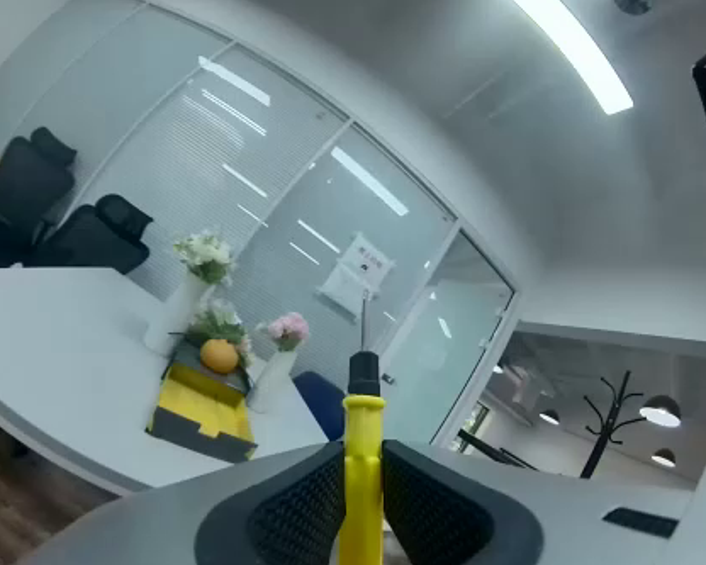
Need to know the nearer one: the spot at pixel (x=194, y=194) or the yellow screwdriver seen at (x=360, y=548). yellow screwdriver seen at (x=360, y=548)
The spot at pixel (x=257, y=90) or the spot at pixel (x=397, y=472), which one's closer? spot at pixel (x=397, y=472)
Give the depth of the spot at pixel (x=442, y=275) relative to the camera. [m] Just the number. 2.10
